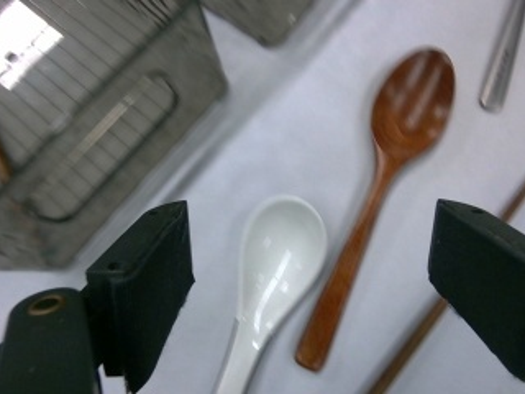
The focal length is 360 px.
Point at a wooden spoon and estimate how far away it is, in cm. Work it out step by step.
Location: (392, 164)
Endpoints: (307, 369), (435, 50)
Size in the image = √((435 - 307)² + (369 - 50)²) = 344 px
Real size ≈ 18.1 cm
Distance = focal length · real size / size in the image = 360 · 18.1 / 344 = 18.9 cm
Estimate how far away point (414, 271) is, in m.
0.187
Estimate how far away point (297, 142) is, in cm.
20.8
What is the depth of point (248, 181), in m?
0.204
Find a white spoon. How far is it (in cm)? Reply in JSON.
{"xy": [276, 271], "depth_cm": 18.0}
